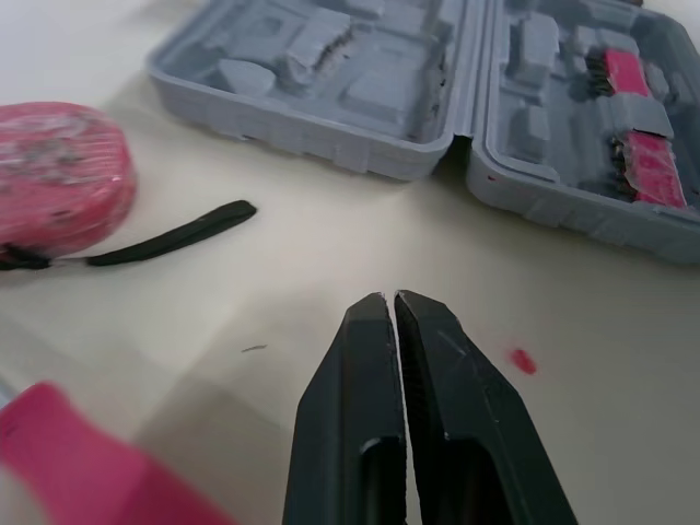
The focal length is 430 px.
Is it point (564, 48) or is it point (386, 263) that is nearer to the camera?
point (386, 263)

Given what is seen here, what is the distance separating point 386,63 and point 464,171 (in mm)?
70

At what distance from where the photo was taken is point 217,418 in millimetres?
109

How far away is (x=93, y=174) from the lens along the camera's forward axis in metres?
0.139

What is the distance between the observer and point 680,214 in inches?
5.72

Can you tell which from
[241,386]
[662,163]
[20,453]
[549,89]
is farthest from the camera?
[549,89]

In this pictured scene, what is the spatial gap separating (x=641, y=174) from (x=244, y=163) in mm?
152

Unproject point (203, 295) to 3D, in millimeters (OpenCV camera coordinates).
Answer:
(-45, 9, 130)

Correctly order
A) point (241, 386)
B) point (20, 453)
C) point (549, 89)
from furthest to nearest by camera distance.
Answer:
point (549, 89)
point (241, 386)
point (20, 453)

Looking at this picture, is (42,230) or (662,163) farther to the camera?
(662,163)

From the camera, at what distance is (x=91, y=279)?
0.129 m

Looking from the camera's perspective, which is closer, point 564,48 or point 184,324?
point 184,324

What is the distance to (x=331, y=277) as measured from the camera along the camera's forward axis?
13.8 cm

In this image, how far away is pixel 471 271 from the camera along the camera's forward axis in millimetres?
144

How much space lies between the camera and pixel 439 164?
6.91 inches

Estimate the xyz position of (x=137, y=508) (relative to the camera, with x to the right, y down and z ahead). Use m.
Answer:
(-0.046, 0.052, 0.091)

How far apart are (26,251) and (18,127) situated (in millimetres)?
47

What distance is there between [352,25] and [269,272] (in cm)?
15.7

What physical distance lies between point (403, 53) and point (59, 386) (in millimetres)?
195

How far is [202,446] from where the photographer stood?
10.4 cm

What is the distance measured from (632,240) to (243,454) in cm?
14.6

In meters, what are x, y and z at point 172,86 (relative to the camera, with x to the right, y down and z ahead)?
(-0.069, -0.068, 0.164)

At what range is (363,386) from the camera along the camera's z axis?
65mm
